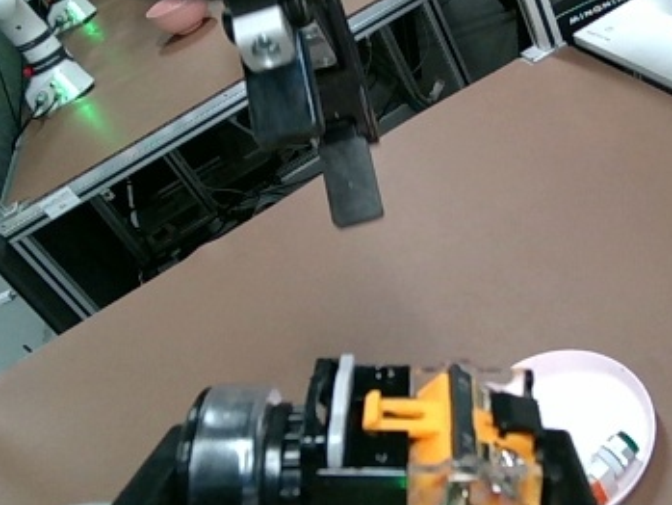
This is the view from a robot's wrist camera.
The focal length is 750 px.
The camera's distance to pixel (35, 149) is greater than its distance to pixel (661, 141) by one hundred eighteen centimetres.
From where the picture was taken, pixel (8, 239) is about one hundred eighty-three centimetres away.
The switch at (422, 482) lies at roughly thirteen centimetres from the camera.
